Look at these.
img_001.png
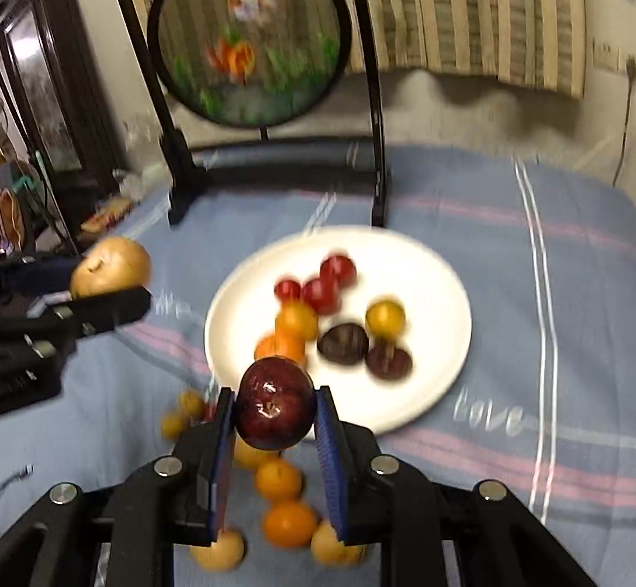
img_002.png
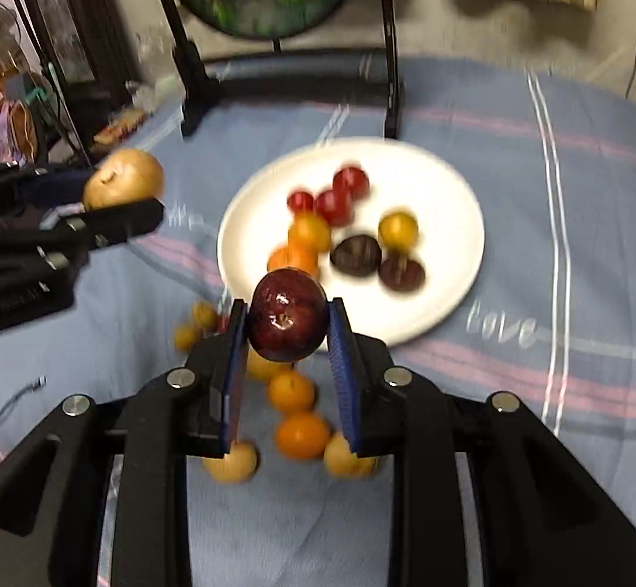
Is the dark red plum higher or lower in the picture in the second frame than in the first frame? higher
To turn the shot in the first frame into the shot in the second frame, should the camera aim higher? no
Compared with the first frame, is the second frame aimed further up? no
